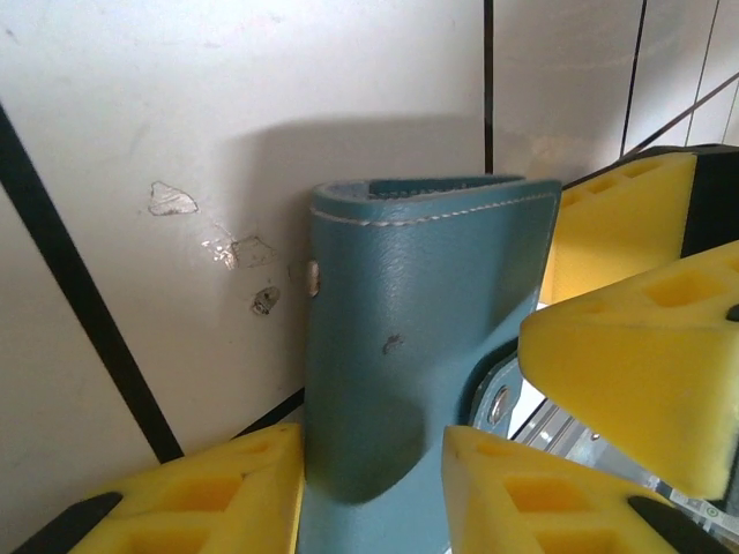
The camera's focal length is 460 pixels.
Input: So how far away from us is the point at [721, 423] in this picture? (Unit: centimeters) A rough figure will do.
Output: Roughly 7 centimeters
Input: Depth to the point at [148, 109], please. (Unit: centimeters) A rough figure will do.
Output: Roughly 6 centimeters
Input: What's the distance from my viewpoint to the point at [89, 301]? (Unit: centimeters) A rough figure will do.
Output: Roughly 6 centimeters
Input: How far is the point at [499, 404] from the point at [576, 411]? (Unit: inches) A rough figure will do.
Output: Roughly 1 inch
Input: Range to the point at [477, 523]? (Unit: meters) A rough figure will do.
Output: Roughly 0.07 meters
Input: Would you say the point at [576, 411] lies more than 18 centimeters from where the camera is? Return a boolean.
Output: False
